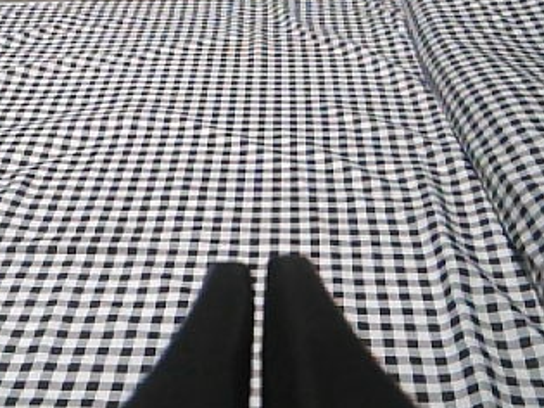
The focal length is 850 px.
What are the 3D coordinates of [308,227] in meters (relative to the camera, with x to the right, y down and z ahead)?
(0.038, 0.024, 0.910)

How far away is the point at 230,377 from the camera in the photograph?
8.8 cm

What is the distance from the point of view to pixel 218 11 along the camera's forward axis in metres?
1.455

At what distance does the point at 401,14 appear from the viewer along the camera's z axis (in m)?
1.399

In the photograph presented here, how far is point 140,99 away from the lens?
3.838 ft

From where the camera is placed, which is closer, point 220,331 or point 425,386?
point 220,331

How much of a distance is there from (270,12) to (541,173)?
27.47 inches

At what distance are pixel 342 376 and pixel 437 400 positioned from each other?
64.7 centimetres

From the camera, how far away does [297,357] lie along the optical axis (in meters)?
0.092

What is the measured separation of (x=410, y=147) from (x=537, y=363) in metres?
0.370

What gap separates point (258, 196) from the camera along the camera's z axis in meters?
0.964

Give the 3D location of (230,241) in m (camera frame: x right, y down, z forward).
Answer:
(-0.043, 0.038, 0.895)

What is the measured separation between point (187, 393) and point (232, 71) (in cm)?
117.5

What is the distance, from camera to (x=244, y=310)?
0.341ft

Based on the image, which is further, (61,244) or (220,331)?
(61,244)

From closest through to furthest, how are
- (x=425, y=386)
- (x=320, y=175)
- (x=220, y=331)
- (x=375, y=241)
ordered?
(x=220, y=331) < (x=425, y=386) < (x=375, y=241) < (x=320, y=175)

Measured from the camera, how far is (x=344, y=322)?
0.324 ft

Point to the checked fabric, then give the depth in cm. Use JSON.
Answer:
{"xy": [73, 123], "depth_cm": 111.9}
